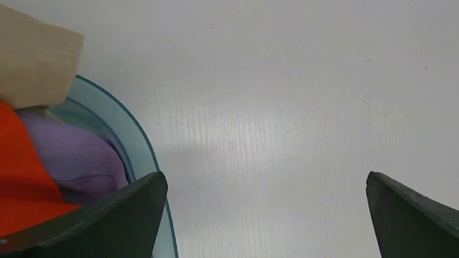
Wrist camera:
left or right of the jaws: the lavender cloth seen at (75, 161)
left

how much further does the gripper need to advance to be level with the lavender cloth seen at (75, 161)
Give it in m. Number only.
0.046

